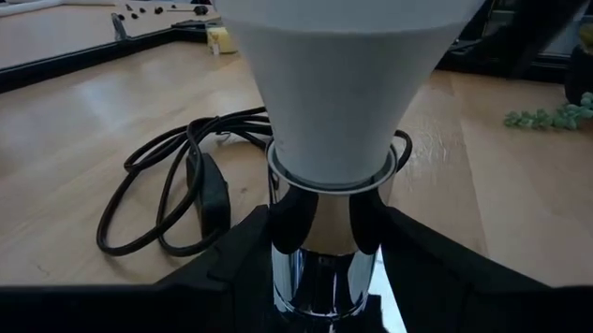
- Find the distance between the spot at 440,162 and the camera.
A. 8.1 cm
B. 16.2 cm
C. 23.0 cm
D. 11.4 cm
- C
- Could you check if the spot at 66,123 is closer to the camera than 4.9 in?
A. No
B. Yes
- A
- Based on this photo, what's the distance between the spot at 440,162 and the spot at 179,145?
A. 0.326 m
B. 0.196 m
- B
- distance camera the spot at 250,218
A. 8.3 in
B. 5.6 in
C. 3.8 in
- C
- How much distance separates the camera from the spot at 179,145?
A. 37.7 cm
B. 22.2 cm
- B
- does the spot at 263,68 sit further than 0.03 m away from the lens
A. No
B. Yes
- B
